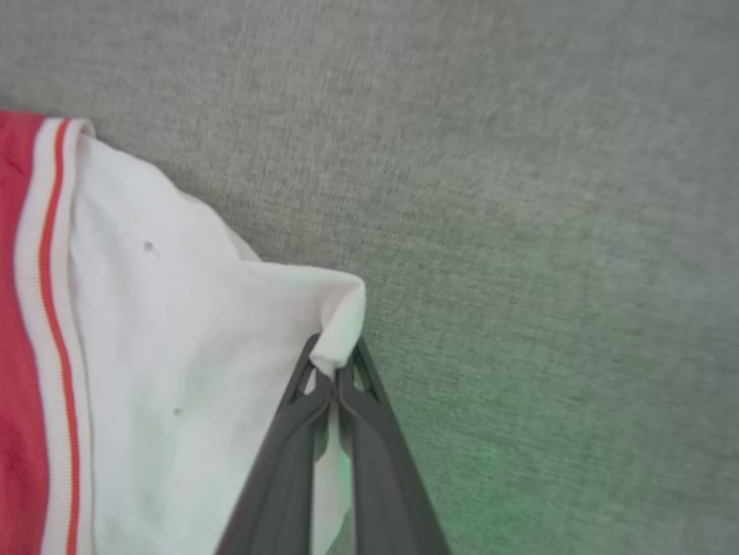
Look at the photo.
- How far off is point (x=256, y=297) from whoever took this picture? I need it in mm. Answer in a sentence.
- The scene depth at point (x=256, y=297) is 95 mm.
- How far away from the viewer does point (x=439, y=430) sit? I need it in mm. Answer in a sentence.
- The distance from the camera to point (x=439, y=430) is 104 mm.
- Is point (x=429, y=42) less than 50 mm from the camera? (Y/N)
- N
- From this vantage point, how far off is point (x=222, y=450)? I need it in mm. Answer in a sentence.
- Looking through the camera, point (x=222, y=450) is about 98 mm away.
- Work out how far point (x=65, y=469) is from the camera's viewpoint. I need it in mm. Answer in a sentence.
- The picture puts point (x=65, y=469) at a depth of 99 mm.
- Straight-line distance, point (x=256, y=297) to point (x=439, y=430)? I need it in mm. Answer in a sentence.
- The 3D distance between point (x=256, y=297) and point (x=439, y=430) comes to 60 mm.
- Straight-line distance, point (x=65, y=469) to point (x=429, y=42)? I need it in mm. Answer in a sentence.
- The segment joining point (x=65, y=469) and point (x=429, y=42) has a length of 163 mm.
